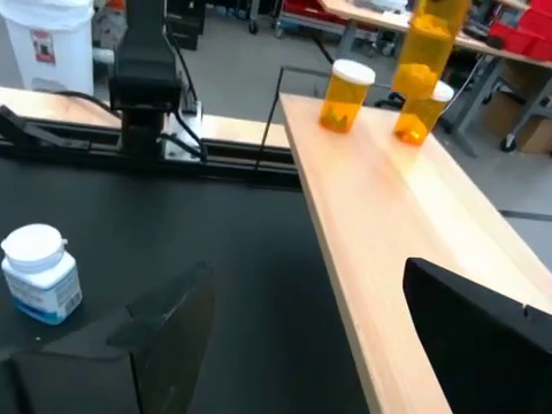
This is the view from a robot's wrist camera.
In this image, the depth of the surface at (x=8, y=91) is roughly 569 millimeters.
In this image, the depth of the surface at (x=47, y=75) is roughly 2016 millimeters.
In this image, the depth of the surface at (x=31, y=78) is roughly 2030 millimeters.
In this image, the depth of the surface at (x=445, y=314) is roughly 84 millimeters.
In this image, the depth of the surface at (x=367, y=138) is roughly 416 millimeters.
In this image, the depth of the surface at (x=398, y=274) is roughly 266 millimeters.
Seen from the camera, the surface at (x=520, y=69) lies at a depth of 2862 millimeters.
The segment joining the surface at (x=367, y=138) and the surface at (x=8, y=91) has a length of 550 millimeters.
